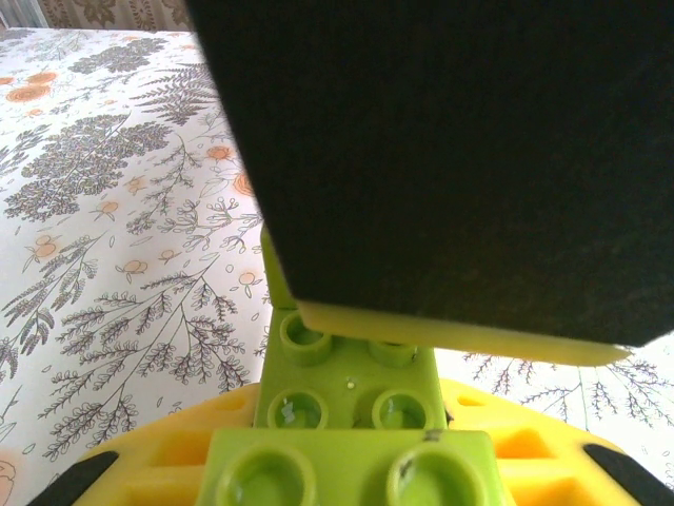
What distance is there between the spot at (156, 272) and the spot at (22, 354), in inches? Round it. 3
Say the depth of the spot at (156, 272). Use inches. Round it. 9
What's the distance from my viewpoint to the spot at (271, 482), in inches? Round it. 2
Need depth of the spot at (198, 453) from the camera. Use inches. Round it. 3
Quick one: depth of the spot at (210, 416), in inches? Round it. 3
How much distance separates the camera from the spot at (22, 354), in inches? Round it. 8
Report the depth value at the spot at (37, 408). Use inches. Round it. 7
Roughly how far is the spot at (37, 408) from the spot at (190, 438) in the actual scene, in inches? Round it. 6
